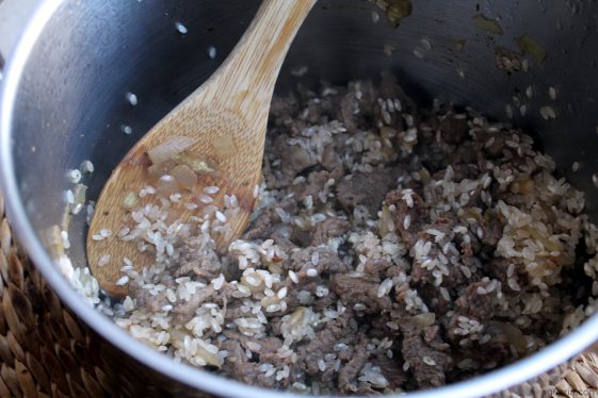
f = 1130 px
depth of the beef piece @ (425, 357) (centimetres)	47
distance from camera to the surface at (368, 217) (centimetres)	52
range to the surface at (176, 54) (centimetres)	52
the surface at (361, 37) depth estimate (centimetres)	55
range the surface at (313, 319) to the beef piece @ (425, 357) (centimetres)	5
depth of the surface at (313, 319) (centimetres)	49
